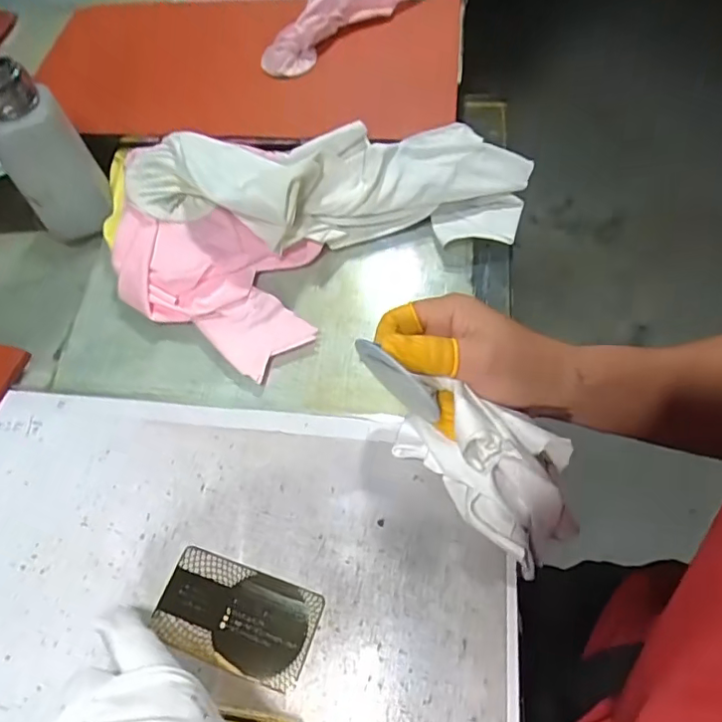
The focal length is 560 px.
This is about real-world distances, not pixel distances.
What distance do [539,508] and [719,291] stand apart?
3.891ft

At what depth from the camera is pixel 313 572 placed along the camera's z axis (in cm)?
30.9

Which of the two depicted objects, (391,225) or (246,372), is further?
(391,225)

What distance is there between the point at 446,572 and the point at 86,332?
12.19 inches

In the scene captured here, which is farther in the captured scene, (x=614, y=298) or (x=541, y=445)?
(x=614, y=298)

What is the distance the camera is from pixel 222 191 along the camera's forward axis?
414 millimetres

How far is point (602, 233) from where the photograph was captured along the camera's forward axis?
1425 millimetres

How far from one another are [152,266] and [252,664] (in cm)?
27.8

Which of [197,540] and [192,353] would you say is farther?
[192,353]

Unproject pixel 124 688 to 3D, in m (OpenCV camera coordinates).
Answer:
(-0.092, 0.128, 0.220)

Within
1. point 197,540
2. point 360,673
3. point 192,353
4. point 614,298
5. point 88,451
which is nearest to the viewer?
point 360,673

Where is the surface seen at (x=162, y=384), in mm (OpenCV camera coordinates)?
(-137, 16, 388)

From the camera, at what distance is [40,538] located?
0.33 metres

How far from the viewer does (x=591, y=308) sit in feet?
4.49

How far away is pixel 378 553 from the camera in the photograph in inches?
12.25

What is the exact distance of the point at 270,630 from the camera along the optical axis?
29.5 cm

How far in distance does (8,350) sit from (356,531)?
0.28 metres

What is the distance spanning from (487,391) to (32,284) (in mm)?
372

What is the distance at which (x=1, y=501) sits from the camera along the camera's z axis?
0.35 meters

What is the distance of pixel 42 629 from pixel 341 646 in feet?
0.54

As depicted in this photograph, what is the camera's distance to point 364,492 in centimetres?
32.9

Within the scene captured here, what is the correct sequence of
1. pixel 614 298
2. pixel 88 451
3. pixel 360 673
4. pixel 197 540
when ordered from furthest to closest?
1. pixel 614 298
2. pixel 88 451
3. pixel 197 540
4. pixel 360 673

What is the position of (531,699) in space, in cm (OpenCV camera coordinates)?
(11.6, 22.9, 38.1)
